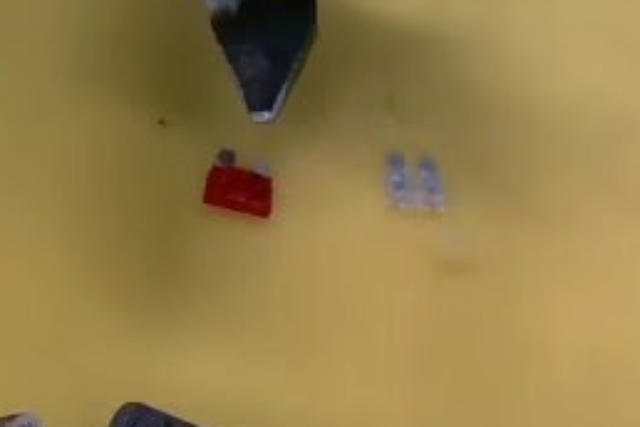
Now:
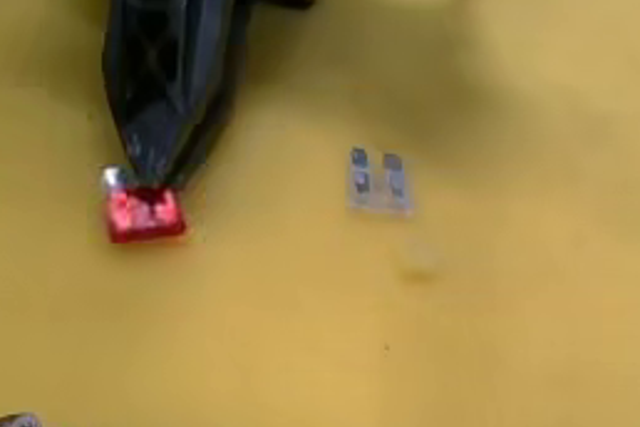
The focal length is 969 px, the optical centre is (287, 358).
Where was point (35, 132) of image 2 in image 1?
[104, 138]
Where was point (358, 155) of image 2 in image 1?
[395, 157]
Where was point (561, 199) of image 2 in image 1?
[584, 197]
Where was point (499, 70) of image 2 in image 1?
[523, 80]
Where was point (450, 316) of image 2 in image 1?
[483, 302]
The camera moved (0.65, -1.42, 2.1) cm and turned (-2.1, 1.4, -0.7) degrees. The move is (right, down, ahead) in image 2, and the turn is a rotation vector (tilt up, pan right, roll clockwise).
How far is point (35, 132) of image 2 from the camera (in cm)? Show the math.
Match in image 1: (104, 138)
Lens distortion: small
With the camera's turn undone = (104, 138) rotated by (2.1, -1.4, 0.7) degrees = (81, 97)
Shift in x = 81 - 35 = 46 px
Pixels from centre = 81 - 287 = -206 px
Depth = (focal length × move right - pixels from centre × move ahead) / shift = (969 × 0.65 - (-206) × 2.1) / 46 = (629.85 - (-432.6)) / 46 = 1062.45 / 46 = 23.1 cm
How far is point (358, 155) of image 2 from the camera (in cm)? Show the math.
Match in image 1: (395, 157)
Lens distortion: small
With the camera's turn undone = (395, 157) rotated by (2.1, -1.4, 0.7) degrees = (375, 121)
Shift in y = 121 - 155 = -34 px
Pixels from centre = 121 - 358 = -237 px
Depth = (focal length × move down - pixels from centre × move ahead) / shift = (969 × (-1.42) - (-237) × 2.1) / (-34) = (-1375.98 - (-497.7)) / (-34) = -878.28 / (-34) = 25.8 cm
